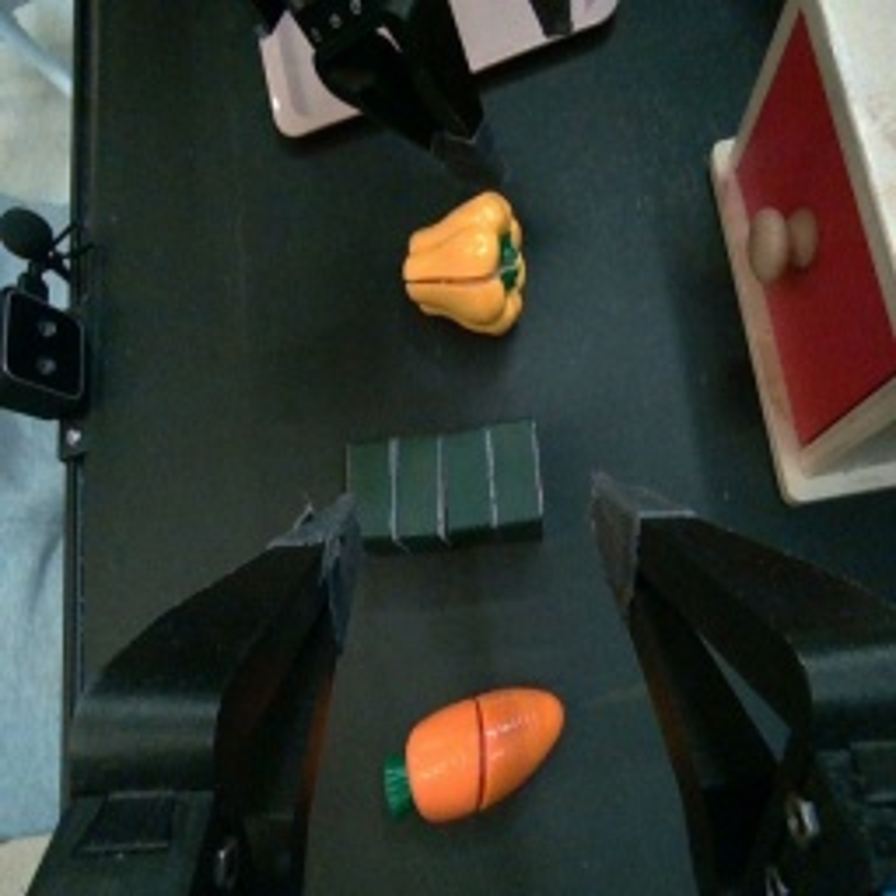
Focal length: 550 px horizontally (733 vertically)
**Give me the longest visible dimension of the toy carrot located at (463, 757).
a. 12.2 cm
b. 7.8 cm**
b

